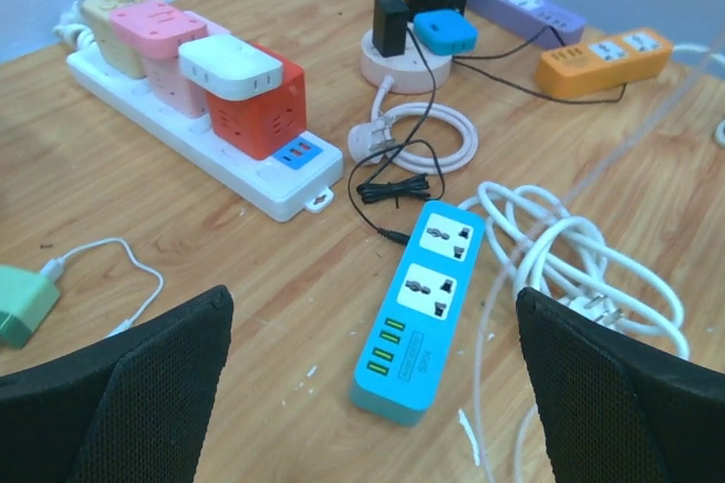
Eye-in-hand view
Operator: If you convert top-origin pixel y to y-up coordinates using y' = height - y, which has the larger y', the blue USB socket block at (399, 368) or the long white power strip?
Robot: the long white power strip
Operator: Which side of the image is free of the pink plug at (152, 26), left or right?
Robot: right
Operator: After a vertical cut through the gripper's center, which piece, right or left, should I keep to hold on to the pink plug?
Robot: left
Operator: If the long white power strip drifted to the left in the image, would it gain clearance from the blue USB socket block at (399, 368)?
Robot: yes
Operator: Which side of the blue USB socket block at (399, 368), right or left as the camera sees it, would you poke so that it slides closer to the long white power strip?
Robot: right
